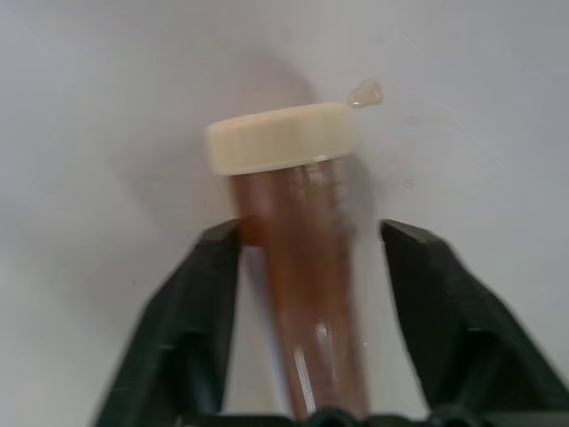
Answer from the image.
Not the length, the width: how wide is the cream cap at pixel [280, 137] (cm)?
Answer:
approximately 1.3 cm
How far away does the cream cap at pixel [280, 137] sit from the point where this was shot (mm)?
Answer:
approximately 81 mm
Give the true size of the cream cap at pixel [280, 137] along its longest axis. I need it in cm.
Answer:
approximately 3.7 cm
